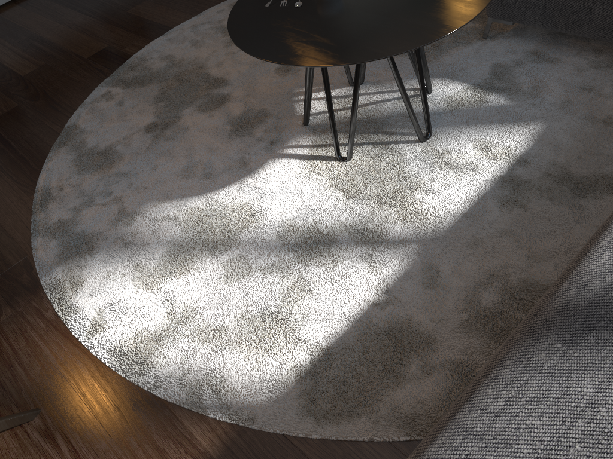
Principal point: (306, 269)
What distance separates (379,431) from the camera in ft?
4.02

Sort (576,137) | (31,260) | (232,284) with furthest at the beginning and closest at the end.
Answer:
(31,260), (576,137), (232,284)

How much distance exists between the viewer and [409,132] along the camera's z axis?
1.91m

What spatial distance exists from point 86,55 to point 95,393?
220 cm

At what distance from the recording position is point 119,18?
317 cm

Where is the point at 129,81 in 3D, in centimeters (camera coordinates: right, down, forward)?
(-87, -92, 260)

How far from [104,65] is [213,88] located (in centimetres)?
80

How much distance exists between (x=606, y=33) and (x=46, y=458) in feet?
7.29

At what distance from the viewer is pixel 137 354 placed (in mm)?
1501

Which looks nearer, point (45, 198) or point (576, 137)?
point (576, 137)

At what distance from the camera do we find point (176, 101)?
2.39 meters

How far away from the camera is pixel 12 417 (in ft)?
4.54

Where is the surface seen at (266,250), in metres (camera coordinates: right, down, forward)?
(-0.13, -0.06, 1.67)

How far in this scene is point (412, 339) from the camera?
1362mm

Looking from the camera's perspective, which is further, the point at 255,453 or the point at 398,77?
the point at 398,77

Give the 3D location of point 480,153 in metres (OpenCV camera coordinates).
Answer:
(0.58, -0.39, 1.77)

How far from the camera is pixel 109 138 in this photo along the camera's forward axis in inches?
89.9

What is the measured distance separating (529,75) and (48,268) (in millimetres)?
1879

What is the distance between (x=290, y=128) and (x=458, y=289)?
100 centimetres

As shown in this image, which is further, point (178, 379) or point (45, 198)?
point (45, 198)

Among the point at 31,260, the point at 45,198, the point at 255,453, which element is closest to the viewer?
the point at 255,453

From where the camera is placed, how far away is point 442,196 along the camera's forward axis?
1.67 m

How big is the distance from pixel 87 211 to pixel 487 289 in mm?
1449
